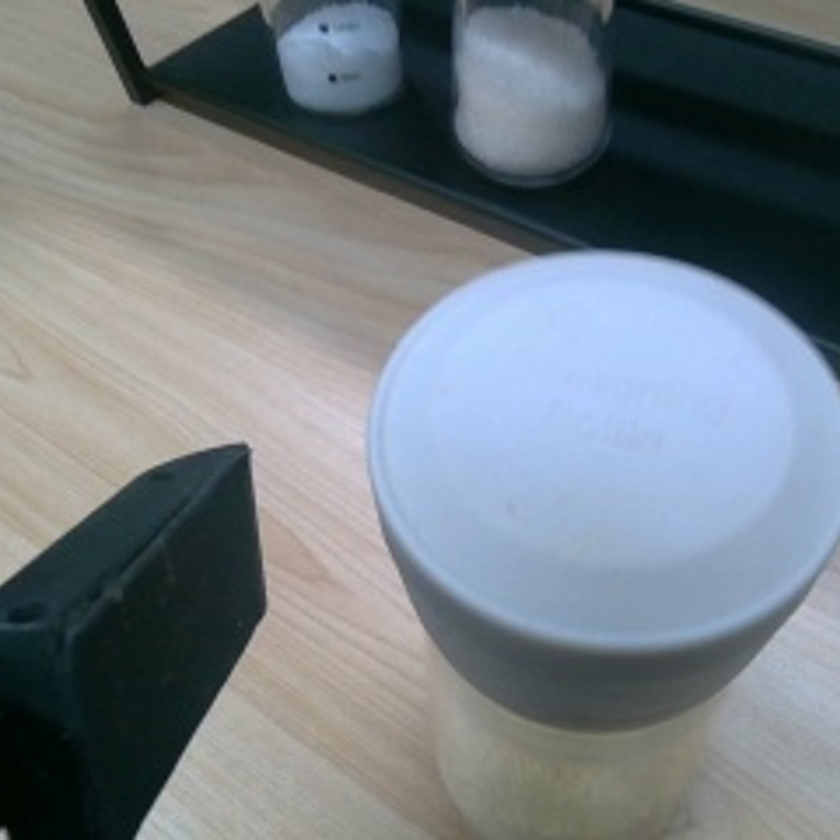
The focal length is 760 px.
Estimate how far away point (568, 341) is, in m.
0.091
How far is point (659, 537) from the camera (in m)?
0.077
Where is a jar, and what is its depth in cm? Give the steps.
Location: (614, 460)
Opposite edges: (390, 546), (834, 546)
Size in the image = 834 - 390 = 444 px
Physical size ≈ 4.5 cm
Distance from the camera = focal length * physical size / size in the image = 760 * 4.5 / 444 = 7.7 cm
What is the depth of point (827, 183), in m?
0.304
